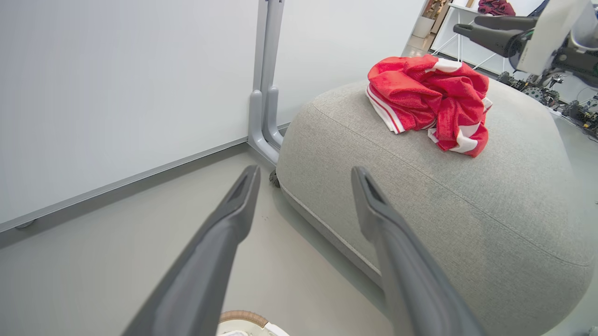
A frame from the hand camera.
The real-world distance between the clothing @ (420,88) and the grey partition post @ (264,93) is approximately 47.5 centimeters.
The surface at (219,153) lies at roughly 76.7 centimeters from the camera.
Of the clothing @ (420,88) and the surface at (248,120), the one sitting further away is the surface at (248,120).
